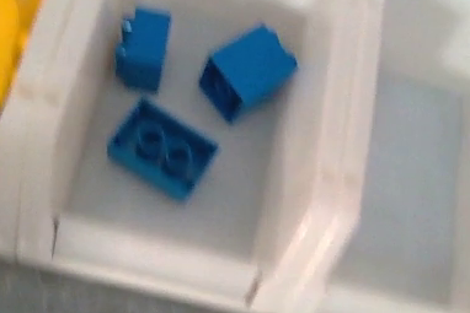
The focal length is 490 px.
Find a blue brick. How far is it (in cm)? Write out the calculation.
Pixel: (142, 50)
Opposite edges: (133, 87), (149, 10)
Size in the image = sqrt((149 - 133)^2 + (87 - 10)^2) = 79 px
Physical size: about 4.0 cm
Depth = focal length * physical size / size in the image = 490 * 4.0 / 79 = 24.8 cm
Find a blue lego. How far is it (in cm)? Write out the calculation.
Pixel: (251, 66)
Opposite edges: (209, 99), (281, 44)
Size in the image = sqrt((281 - 209)^2 + (99 - 44)^2) = 91 px
Physical size: about 4.9 cm
Depth = focal length * physical size / size in the image = 490 * 4.9 / 91 = 26.4 cm
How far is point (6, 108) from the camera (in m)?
0.177
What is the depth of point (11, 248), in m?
0.206
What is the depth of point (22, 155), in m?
0.180
